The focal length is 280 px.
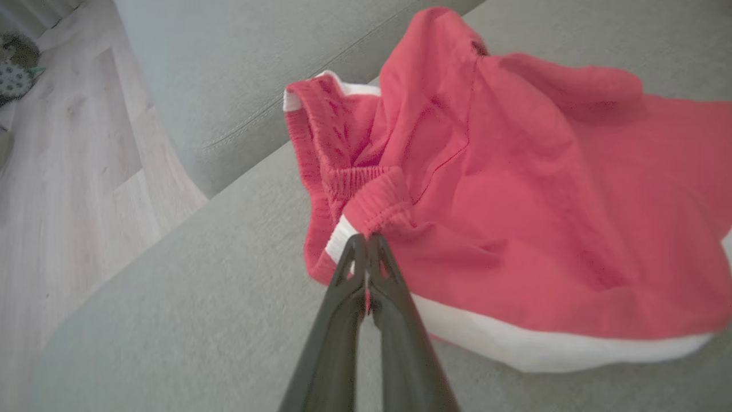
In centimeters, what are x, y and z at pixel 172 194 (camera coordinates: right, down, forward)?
(-58.1, -7.4, 83.1)

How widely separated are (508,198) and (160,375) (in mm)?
266

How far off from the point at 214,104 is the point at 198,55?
0.116 meters

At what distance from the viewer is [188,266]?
0.237 m

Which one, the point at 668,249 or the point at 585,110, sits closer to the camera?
the point at 668,249

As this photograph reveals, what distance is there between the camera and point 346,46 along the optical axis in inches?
14.85

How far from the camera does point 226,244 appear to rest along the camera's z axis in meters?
0.235

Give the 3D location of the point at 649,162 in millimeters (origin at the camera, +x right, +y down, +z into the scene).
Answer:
(163, -33, 153)

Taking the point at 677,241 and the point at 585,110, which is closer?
the point at 677,241

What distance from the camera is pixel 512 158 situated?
16.4 cm

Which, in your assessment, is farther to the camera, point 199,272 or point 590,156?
point 199,272

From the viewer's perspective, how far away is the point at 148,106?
1.090 metres

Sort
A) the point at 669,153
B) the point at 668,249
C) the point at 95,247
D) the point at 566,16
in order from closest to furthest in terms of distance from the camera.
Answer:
the point at 668,249, the point at 669,153, the point at 566,16, the point at 95,247

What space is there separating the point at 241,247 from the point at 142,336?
4.19 inches

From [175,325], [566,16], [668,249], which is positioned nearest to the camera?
[668,249]

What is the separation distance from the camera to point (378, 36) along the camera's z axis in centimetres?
38.5

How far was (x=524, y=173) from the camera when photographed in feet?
0.529

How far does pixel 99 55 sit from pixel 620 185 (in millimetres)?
2289

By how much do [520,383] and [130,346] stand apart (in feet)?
0.919

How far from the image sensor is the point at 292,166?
0.254 meters

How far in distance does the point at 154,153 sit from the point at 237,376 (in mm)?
1052

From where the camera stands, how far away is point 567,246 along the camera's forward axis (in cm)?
14.1

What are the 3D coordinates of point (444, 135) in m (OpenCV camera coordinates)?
(0.052, -0.056, 0.186)
